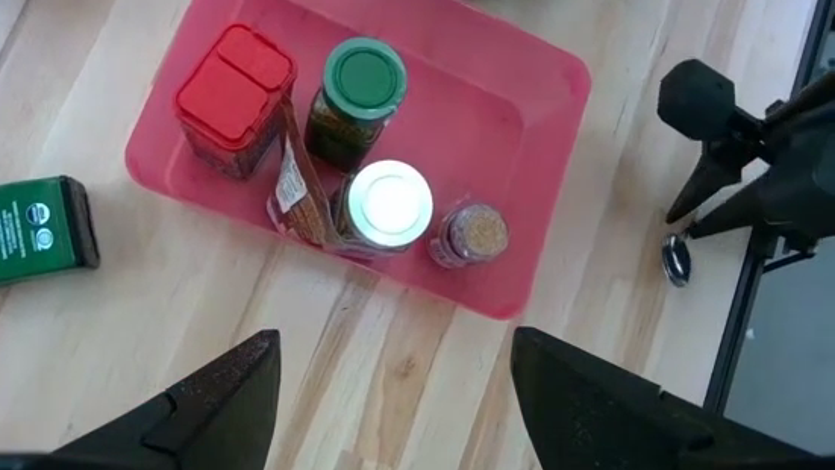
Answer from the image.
Would the green box at 8,234 be in the half of this photo touching the neighbouring image if the neighbour went on the right? no
Sliding the green box at 8,234 straight sideways out of the frame, which way is the longer trip, right or left? right
